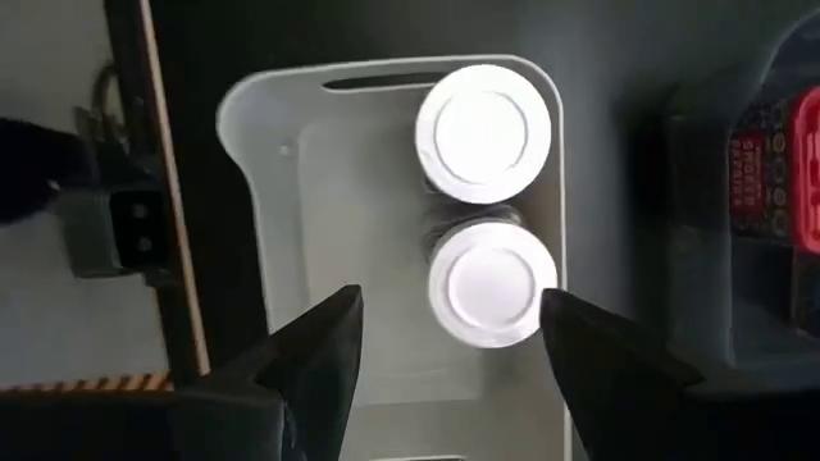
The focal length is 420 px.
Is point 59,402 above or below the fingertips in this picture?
Below
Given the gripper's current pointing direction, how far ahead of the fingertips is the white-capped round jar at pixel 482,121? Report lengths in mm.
Around 50 mm
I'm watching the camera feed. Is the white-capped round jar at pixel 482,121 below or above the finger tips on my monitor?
Above
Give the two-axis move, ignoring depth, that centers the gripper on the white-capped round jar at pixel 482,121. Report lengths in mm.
12 mm right, then 42 mm up
